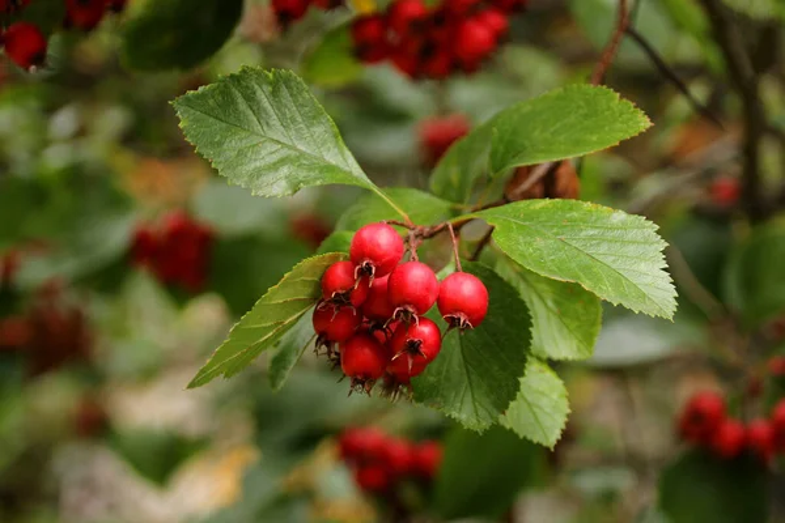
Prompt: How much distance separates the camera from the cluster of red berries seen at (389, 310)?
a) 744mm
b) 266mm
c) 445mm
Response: b)

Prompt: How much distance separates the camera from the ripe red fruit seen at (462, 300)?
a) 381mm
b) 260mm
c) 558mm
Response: b)

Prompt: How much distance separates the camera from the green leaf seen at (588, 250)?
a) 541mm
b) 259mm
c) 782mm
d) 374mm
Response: b)

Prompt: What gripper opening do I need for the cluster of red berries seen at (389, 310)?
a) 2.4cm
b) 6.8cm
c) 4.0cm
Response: c)

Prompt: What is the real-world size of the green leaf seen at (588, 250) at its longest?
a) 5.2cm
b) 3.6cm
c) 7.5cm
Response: a)

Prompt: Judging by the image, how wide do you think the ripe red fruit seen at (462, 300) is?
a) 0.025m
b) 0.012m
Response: b)

